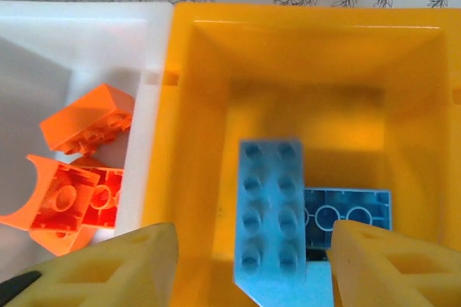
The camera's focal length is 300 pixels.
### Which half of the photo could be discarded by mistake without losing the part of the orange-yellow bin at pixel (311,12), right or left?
left

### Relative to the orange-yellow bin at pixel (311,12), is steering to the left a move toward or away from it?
away from

